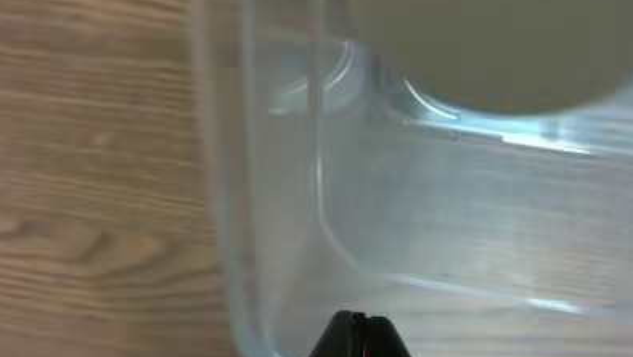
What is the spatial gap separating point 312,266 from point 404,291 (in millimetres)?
39

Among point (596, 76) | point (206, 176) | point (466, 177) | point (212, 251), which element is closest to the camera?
point (596, 76)

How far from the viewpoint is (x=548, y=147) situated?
16.5cm

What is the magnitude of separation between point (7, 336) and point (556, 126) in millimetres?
299

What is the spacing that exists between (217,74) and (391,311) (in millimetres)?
120

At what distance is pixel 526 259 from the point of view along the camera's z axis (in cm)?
19.2

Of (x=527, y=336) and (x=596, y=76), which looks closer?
(x=596, y=76)

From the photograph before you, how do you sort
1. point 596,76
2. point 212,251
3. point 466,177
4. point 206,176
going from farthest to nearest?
point 212,251 > point 206,176 > point 466,177 > point 596,76

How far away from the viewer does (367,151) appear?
18.2 cm

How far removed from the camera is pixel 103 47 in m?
0.18

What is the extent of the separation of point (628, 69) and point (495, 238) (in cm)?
7.5

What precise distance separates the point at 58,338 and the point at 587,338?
0.854 ft

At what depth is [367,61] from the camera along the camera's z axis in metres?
0.16

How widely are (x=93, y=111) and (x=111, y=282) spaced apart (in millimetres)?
92

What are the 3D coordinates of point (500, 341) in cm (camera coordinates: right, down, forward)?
(7.8, 6.9, 21.9)

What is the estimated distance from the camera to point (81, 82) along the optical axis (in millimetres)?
195

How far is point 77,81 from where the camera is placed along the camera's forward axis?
7.66 inches

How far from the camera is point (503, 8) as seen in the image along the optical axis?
14.4cm

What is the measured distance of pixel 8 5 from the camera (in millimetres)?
184

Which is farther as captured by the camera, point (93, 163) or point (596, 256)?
point (93, 163)

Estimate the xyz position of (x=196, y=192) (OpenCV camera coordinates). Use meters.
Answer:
(-0.047, 0.005, 0.211)

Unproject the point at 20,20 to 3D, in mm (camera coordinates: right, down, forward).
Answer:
(-102, -55, 186)

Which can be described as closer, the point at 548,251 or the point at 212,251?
the point at 548,251
